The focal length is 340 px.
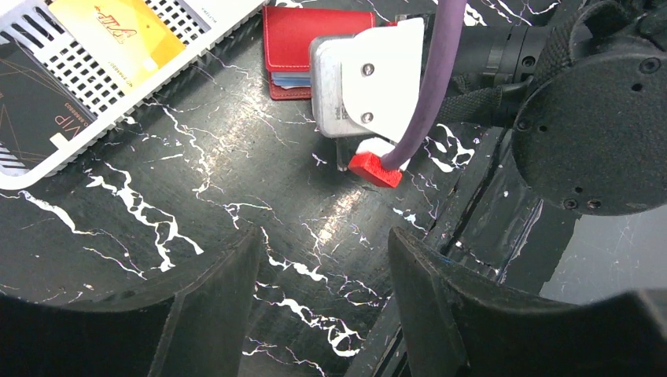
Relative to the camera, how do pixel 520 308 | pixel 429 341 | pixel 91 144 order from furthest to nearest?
1. pixel 91 144
2. pixel 429 341
3. pixel 520 308

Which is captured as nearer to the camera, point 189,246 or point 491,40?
point 491,40

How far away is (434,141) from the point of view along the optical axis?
1.134 ft

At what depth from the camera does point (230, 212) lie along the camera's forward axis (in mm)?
300

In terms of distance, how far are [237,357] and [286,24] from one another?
0.26 metres

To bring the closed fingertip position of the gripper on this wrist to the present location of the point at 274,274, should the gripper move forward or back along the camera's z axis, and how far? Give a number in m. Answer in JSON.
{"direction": "forward", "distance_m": 0.158}

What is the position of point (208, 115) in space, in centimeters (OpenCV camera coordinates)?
(-10.4, -6.7, 29.8)

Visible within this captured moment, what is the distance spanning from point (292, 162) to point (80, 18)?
0.20 metres

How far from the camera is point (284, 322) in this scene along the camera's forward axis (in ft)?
1.01

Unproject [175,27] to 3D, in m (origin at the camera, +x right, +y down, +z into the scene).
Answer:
(-0.131, -0.142, 0.290)

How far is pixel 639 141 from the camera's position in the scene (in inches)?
4.52

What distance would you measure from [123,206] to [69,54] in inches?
5.11

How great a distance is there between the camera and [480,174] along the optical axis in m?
0.36

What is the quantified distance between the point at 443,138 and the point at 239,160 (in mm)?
204

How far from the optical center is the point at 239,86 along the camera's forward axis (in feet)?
1.00

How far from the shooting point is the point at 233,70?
0.30 meters

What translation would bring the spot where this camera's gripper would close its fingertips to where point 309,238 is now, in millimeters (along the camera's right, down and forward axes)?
(-14, 25, 166)

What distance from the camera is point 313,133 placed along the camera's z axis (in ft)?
1.04

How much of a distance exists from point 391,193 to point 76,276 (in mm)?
281

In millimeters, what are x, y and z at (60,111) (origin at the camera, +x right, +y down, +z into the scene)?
(-202, -60, 253)

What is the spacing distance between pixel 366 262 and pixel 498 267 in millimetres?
149

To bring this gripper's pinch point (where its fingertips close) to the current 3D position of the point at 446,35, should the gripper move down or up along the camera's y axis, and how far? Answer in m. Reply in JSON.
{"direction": "up", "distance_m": 0.067}

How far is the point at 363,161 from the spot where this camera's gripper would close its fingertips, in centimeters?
3.8

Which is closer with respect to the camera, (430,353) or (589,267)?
(430,353)

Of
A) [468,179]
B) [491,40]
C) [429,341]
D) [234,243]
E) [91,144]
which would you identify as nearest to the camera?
[429,341]

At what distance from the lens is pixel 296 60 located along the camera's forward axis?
0.29 meters
